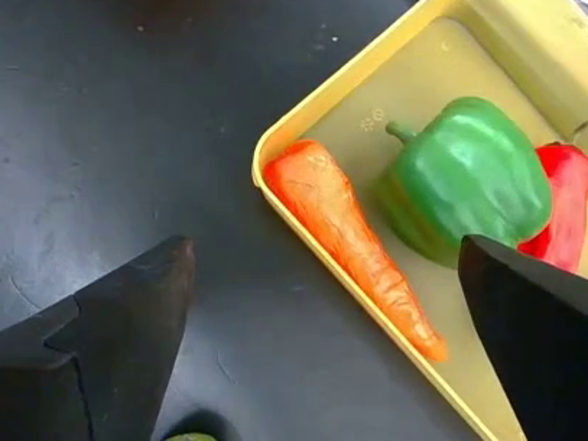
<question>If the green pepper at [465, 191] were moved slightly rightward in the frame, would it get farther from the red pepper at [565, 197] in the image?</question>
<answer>no</answer>
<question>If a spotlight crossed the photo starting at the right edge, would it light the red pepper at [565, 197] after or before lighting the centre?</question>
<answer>before</answer>
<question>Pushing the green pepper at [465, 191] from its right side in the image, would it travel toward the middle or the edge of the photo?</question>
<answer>the middle</answer>
